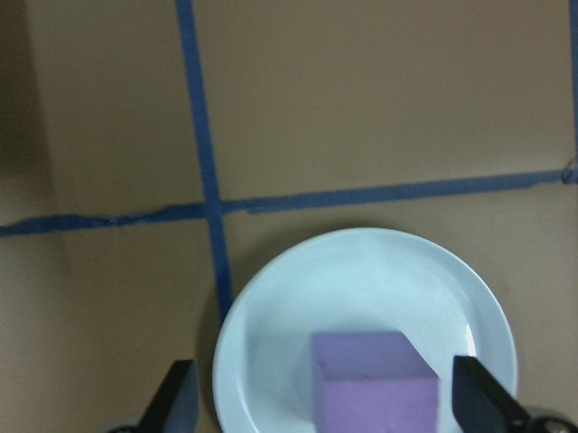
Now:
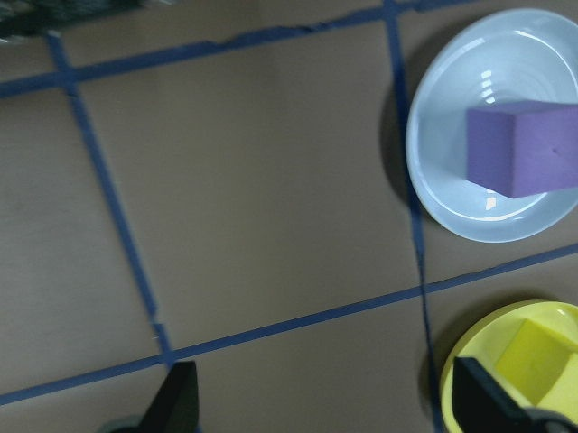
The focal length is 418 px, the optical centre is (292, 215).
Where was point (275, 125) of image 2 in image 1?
[63, 327]
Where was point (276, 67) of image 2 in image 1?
[69, 260]
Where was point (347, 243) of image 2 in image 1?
out of view
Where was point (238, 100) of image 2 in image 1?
[20, 294]
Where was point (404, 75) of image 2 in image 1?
[233, 282]
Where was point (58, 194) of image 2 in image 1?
out of view
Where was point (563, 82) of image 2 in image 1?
[451, 310]
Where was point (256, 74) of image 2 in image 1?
[44, 266]
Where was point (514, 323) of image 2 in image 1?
out of view
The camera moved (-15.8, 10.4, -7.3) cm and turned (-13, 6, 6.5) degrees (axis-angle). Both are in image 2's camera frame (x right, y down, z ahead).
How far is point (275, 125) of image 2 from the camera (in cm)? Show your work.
Same point in image 1: (63, 327)
Lens distortion: small
Corrected for the turn = (63, 327) rotated by (13, -6, -6.5) degrees = (23, 261)
Disparity in x = 23 - 275 = -252 px
Pixels from centre = 23 - 292 = -269 px
Depth = (focal length · move right - pixels from centre · move ahead) / disparity = (418 · (-15.8) - (-269) · (-7.3)) / (-252) = (-6604.4 - 1963.7) / (-252) = -8568.1 / (-252) = 34.0 cm
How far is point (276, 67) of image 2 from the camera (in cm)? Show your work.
Same point in image 1: (69, 260)
Lens distortion: small
Corrected for the turn = (69, 260) rotated by (13, -6, -6.5) degrees = (12, 194)
Disparity in x = 12 - 276 = -264 px
Pixels from centre = 12 - 292 = -280 px
Depth = (focal length · move right - pixels from centre · move ahead) / disparity = (418 · (-15.8) - (-280) · (-7.3)) / (-264) = (-6604.4 - 2044) / (-264) = -8648.4 / (-264) = 32.8 cm
